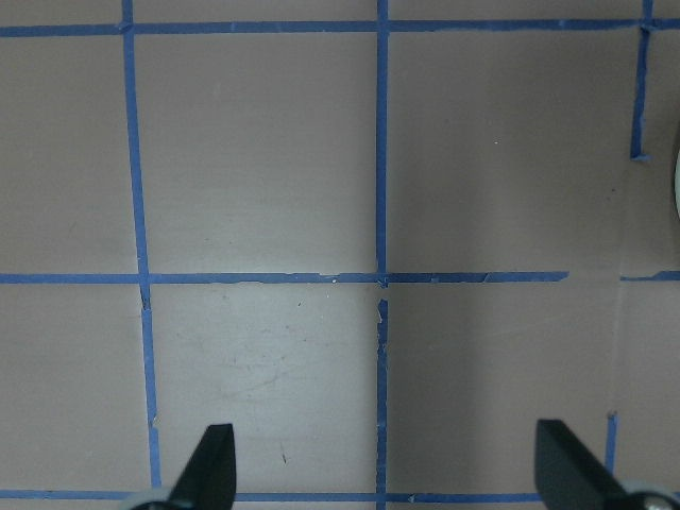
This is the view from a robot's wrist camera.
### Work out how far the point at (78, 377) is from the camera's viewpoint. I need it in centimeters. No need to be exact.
51 centimeters

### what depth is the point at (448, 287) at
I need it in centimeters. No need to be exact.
49 centimeters

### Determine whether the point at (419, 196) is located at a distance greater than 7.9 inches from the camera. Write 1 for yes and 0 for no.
1

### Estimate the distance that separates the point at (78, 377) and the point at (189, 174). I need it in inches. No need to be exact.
10 inches

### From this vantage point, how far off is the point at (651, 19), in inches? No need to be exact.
18 inches

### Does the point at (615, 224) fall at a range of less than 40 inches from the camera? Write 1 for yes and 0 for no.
1

